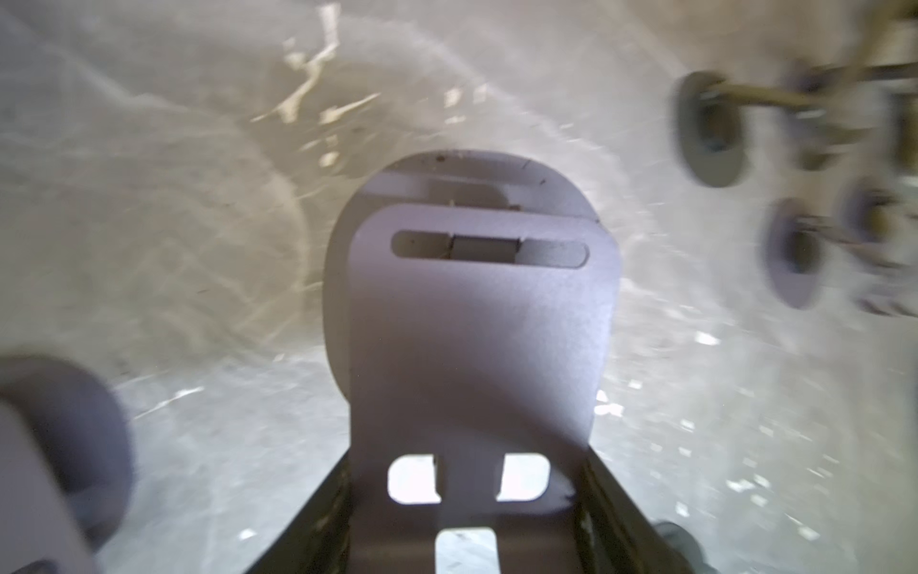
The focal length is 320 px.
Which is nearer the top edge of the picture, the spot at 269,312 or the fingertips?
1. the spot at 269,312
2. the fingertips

1

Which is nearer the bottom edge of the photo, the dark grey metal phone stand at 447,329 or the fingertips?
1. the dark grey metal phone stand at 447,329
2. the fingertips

2

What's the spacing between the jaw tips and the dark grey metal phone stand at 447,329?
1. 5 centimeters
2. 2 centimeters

1

